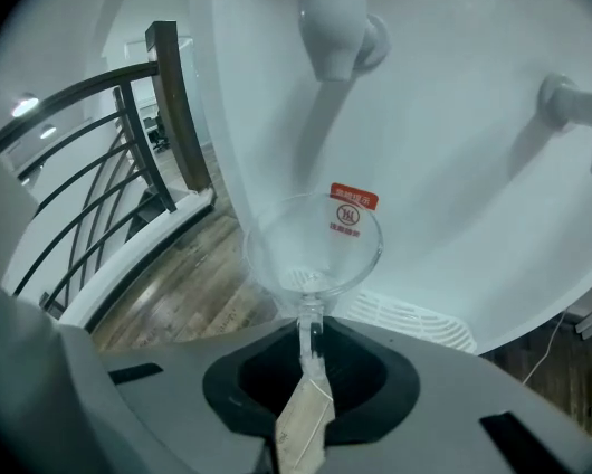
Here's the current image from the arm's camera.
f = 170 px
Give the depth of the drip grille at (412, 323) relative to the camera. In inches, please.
5 inches

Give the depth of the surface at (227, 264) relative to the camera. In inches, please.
32 inches

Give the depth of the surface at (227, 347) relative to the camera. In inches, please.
3 inches

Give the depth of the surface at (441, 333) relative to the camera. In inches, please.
4 inches

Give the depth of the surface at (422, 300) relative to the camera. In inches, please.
5 inches

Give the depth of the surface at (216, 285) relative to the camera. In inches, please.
29 inches

